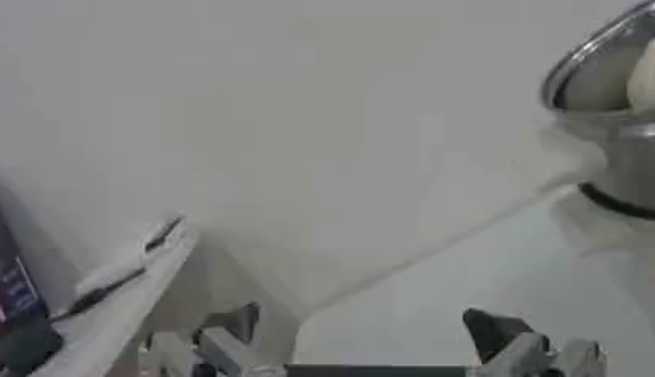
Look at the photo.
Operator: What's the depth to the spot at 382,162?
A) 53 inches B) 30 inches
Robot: B)
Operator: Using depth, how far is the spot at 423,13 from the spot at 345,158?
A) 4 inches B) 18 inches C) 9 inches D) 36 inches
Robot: C)
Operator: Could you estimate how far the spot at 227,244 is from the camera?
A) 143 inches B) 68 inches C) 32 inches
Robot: C)
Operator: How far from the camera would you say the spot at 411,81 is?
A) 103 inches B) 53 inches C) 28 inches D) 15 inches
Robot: C)
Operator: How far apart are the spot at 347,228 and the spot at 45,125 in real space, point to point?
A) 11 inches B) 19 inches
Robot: B)
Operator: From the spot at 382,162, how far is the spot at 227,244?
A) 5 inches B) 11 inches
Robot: B)
